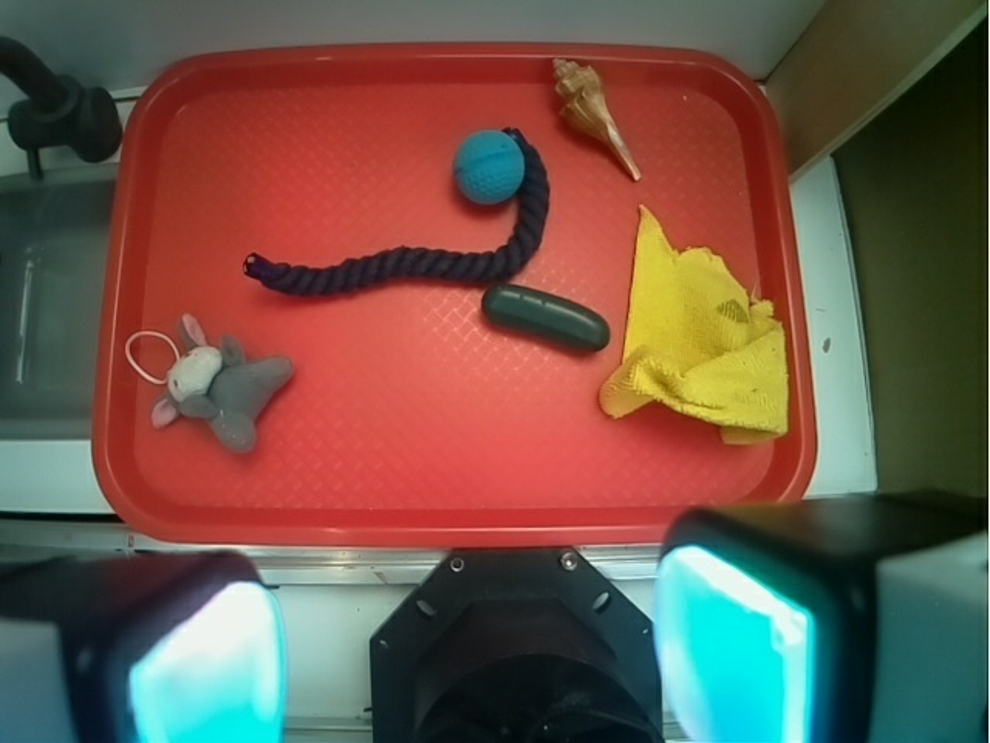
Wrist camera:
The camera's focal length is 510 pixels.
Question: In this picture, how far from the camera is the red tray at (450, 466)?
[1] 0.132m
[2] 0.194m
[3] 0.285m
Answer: 3

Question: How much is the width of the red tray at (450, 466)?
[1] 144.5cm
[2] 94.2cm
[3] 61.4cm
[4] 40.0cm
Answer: 4

